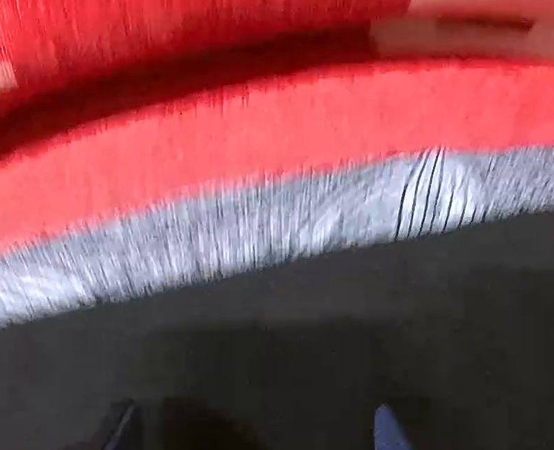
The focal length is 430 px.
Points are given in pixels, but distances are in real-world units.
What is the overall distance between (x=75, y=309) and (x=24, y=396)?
1.57 inches

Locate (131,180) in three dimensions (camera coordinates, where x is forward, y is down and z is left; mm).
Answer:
(189, -22, 66)

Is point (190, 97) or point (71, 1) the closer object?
point (71, 1)

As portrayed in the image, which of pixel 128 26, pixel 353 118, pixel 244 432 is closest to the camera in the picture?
pixel 244 432

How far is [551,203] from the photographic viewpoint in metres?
0.17

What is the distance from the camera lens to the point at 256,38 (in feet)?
0.66

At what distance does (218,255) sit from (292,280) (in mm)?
29

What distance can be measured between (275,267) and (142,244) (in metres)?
0.05

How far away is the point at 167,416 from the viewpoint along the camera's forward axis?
0.13m

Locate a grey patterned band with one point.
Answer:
[253, 236]

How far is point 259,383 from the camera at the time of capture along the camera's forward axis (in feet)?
0.44

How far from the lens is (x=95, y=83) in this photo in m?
0.20

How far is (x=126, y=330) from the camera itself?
144 millimetres

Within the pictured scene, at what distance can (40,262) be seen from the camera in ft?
0.52

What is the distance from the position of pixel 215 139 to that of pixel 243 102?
0.03 metres

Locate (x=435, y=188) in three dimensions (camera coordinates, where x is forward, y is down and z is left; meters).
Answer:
(0.167, -0.016, -0.064)

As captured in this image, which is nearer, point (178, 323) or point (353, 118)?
point (178, 323)

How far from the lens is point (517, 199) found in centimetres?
16.7

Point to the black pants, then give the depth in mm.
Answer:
(322, 361), 139 mm
